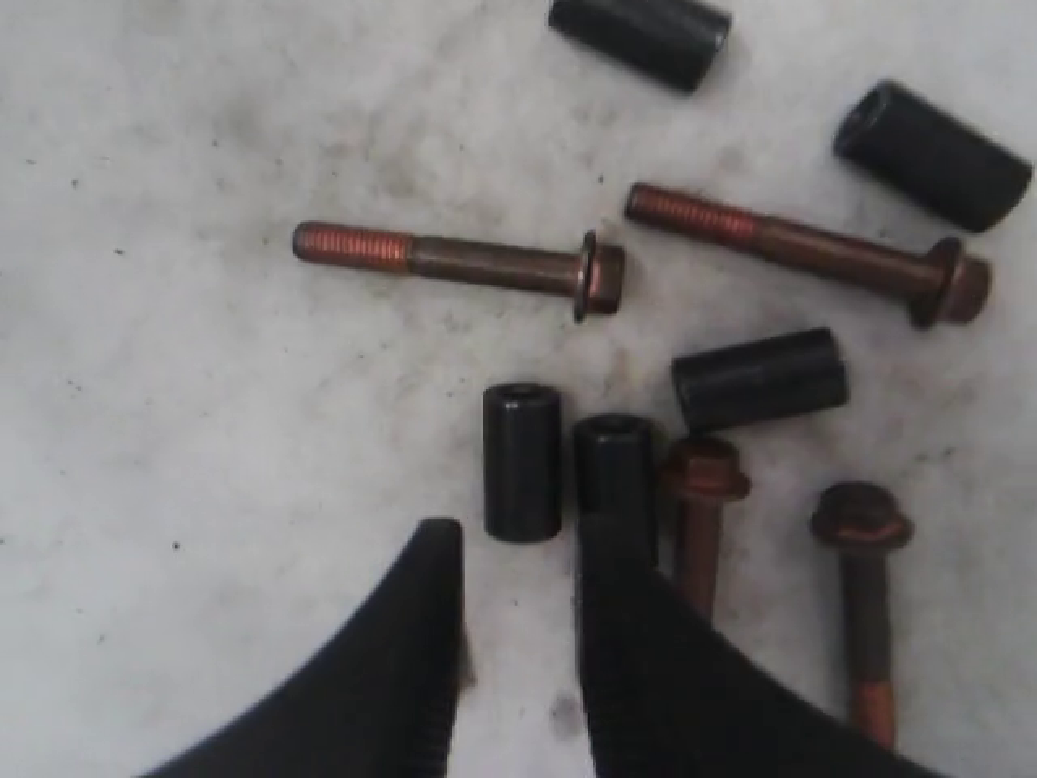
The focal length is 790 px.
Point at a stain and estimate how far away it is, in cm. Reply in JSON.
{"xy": [567, 712], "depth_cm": 20.0}
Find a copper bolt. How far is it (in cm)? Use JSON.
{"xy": [588, 276], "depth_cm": 16.6}
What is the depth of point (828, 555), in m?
0.187
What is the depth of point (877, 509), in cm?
17.0
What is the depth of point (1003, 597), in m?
0.185
